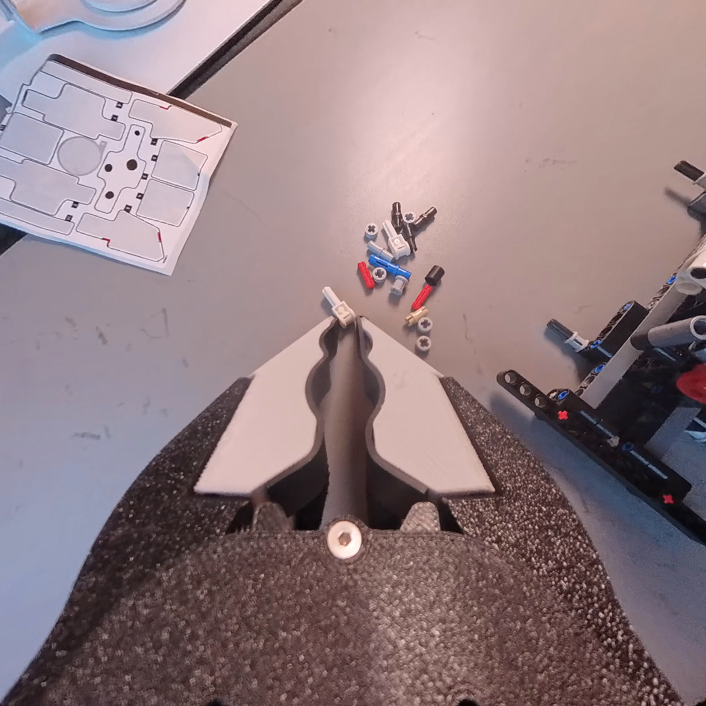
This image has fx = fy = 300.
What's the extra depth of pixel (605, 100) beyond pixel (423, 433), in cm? 10.6 cm
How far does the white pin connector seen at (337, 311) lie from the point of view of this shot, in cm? 15.3 cm
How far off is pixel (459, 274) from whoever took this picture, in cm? 16.1 cm
